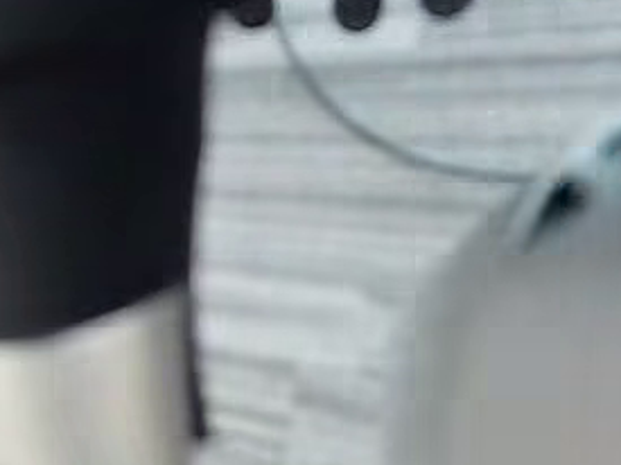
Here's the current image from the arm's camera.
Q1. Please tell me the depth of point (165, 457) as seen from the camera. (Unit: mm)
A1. About 67 mm.

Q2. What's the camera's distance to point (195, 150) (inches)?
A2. 2.6 in from the camera.

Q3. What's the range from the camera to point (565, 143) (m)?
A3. Roughly 0.584 m.

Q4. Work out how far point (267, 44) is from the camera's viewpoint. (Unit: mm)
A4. It's about 726 mm away.

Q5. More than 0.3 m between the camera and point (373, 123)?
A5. Yes

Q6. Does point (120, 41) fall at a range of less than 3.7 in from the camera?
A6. Yes

